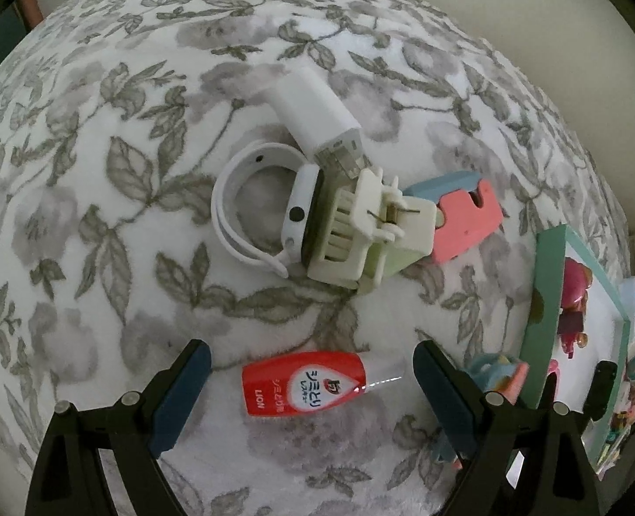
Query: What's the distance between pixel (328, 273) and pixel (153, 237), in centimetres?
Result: 8.8
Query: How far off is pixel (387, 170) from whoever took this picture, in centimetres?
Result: 14.6
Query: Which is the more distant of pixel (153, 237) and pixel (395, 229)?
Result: pixel (153, 237)
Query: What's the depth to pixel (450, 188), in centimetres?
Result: 12.9
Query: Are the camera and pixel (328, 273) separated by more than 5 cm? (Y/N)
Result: Y
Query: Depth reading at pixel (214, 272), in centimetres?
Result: 11.9
